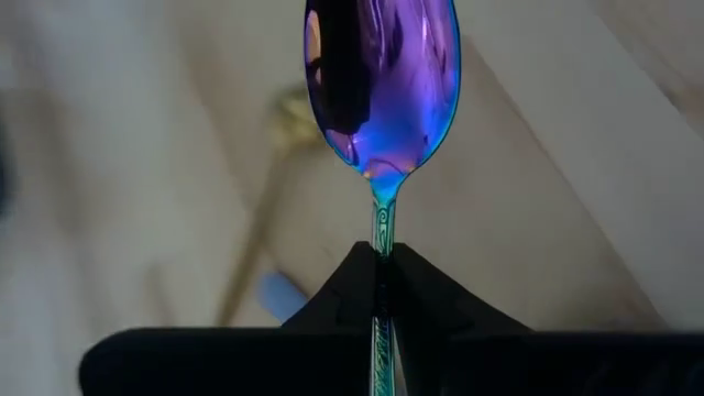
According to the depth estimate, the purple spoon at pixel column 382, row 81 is 4 inches from the camera.
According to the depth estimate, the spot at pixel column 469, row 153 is 6 inches from the camera.
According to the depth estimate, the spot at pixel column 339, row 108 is 4 inches from the camera.
